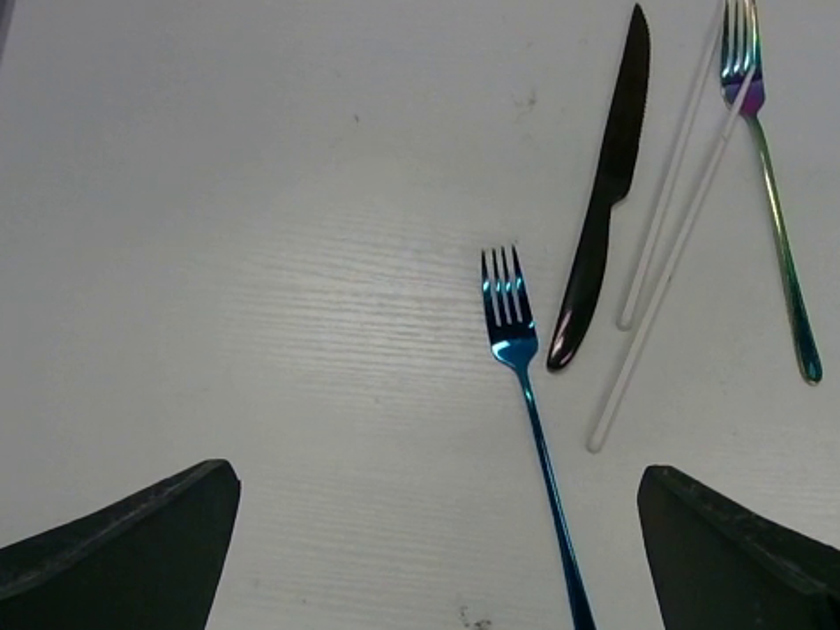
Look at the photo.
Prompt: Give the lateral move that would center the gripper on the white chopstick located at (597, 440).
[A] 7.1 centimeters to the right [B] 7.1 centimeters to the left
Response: A

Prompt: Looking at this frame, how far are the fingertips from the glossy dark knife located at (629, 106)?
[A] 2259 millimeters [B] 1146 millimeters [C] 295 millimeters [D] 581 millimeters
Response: C

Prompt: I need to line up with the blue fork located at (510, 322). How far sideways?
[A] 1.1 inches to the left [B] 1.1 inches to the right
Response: B

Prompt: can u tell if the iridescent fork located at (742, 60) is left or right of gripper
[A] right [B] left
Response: A

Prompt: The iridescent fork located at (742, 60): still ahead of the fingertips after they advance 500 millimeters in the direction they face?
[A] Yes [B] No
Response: B

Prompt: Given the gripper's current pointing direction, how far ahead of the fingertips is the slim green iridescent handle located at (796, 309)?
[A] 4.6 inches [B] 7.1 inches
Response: B

